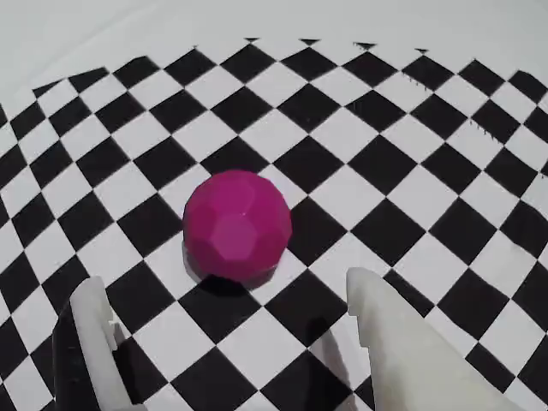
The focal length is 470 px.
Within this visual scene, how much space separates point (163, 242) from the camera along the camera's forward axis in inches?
6.23

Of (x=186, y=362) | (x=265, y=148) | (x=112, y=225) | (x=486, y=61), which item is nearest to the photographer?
(x=186, y=362)

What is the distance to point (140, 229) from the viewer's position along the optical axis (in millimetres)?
161

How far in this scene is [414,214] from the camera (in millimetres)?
167

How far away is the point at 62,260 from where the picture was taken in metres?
0.15

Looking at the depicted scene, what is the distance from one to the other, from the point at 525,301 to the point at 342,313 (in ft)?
0.22

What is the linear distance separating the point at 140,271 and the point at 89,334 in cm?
6.2

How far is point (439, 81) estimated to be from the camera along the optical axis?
20.6 centimetres

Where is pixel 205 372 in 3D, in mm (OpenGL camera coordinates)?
(-32, -53, -134)

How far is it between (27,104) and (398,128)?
186 mm

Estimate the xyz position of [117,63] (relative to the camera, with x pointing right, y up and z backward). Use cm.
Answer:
(-9.7, 7.1, -21.2)

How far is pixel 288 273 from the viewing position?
154 millimetres

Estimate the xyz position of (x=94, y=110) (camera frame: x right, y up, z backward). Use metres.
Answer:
(-0.099, 0.043, -0.194)

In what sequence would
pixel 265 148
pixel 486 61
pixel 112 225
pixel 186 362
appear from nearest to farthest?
pixel 186 362 → pixel 112 225 → pixel 265 148 → pixel 486 61

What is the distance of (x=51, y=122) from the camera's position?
7.53 inches

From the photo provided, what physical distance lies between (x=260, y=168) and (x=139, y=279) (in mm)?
62

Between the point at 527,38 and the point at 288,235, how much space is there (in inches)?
7.65

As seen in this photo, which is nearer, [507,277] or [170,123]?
[507,277]

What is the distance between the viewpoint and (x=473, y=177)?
0.18m

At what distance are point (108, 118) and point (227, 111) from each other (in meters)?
0.06

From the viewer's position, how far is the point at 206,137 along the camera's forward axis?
185 millimetres

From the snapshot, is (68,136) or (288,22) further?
(288,22)

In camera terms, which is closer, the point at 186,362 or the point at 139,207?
the point at 186,362
